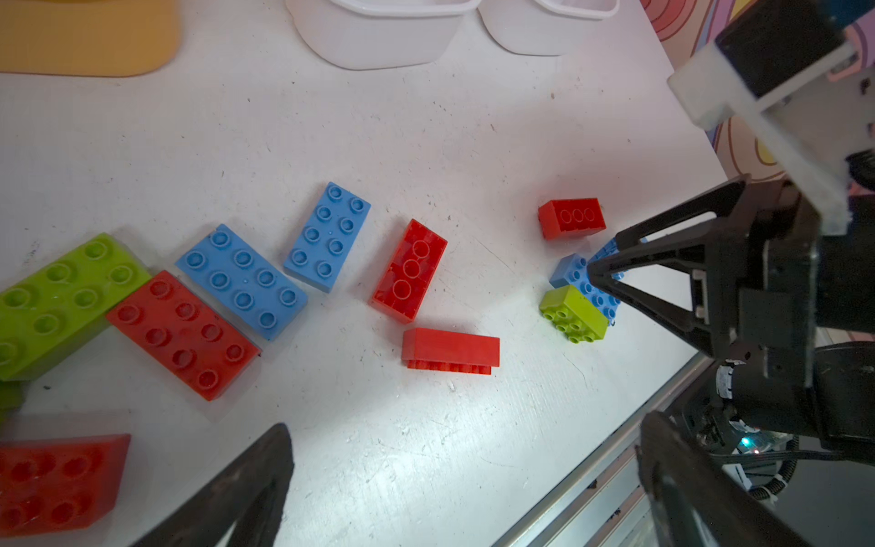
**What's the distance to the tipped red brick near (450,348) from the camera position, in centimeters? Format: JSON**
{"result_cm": 20.3}

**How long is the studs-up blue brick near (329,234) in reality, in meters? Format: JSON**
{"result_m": 0.065}

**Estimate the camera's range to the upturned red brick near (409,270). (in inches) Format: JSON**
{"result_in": 8.6}

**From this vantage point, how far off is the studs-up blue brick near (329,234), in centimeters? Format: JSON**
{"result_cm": 20.3}

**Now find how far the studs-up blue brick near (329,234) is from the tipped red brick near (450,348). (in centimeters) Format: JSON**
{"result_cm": 10.6}

